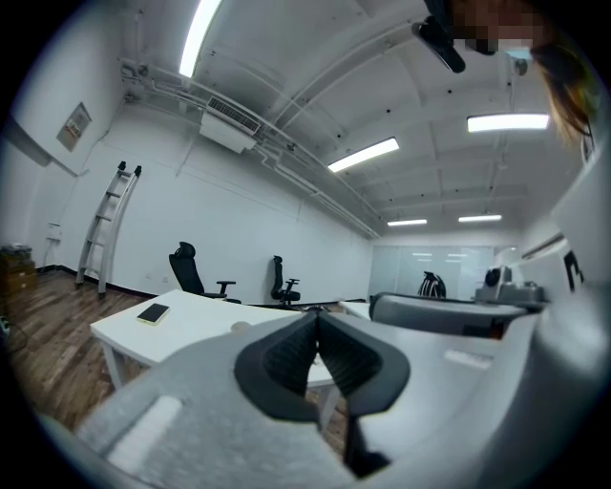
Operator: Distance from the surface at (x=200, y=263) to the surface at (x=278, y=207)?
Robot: around 1.753 m
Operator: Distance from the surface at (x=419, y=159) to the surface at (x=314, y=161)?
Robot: around 2.260 m
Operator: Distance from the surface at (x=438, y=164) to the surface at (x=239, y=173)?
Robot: around 4.015 m
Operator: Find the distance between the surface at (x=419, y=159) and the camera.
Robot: around 2.364 m
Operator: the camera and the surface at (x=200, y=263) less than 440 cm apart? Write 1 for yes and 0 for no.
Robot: 1
